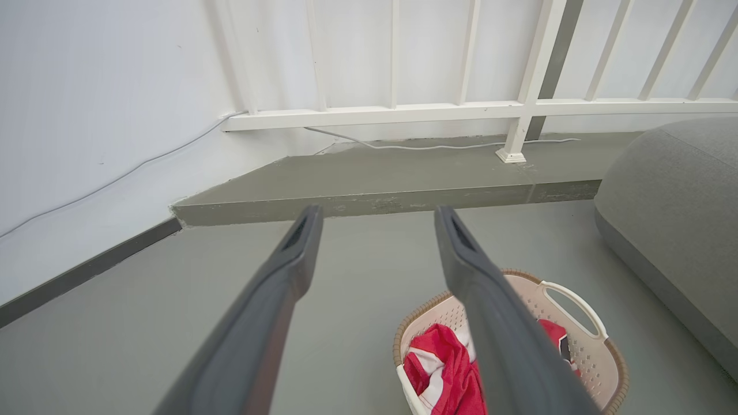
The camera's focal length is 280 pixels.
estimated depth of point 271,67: 805 millimetres
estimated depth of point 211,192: 810 millimetres
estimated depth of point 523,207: 830 millimetres
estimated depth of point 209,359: 54 millimetres
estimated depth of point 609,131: 1090 millimetres
